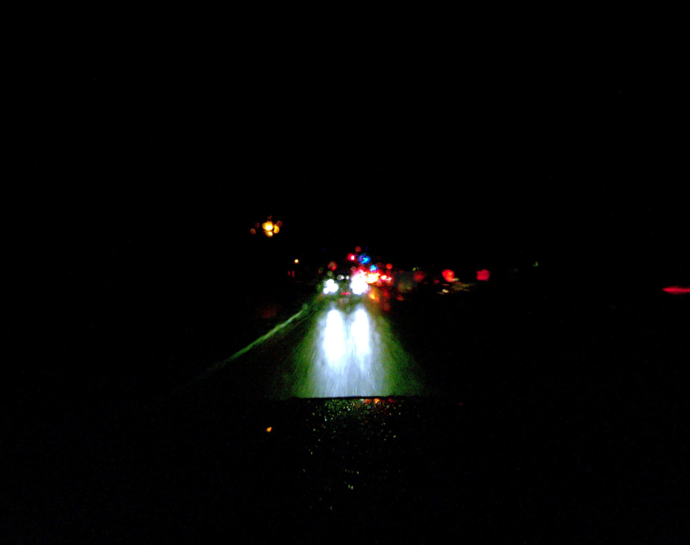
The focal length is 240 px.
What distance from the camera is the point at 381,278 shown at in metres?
26.8

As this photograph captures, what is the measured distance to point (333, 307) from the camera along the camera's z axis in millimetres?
12116

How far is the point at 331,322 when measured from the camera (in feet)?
28.0

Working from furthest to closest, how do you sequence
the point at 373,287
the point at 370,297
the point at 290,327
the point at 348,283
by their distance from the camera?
the point at 373,287, the point at 370,297, the point at 348,283, the point at 290,327

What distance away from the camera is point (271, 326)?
7.31 meters

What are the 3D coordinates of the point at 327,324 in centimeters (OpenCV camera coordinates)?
(-63, 166, 814)

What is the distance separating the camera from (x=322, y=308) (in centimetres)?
1177

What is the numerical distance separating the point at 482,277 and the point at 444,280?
5.83 ft

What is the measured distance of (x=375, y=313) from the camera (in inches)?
395

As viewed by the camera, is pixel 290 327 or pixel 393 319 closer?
pixel 290 327

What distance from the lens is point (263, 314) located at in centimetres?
986

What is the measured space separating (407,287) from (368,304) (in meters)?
13.3

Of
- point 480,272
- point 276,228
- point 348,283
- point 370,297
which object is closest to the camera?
point 480,272

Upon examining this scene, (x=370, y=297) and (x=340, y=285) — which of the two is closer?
(x=340, y=285)

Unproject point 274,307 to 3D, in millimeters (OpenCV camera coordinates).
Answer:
(-3507, 1583, 11799)

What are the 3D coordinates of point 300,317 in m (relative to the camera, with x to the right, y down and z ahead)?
(-1.78, 1.64, 9.52)

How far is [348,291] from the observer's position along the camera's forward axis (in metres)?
14.1

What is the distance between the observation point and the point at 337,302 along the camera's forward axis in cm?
1328

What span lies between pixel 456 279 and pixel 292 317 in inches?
323

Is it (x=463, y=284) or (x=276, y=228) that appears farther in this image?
(x=276, y=228)

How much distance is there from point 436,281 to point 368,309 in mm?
5385

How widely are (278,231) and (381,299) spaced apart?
38.3 ft

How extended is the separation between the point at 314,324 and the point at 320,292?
37.3 ft
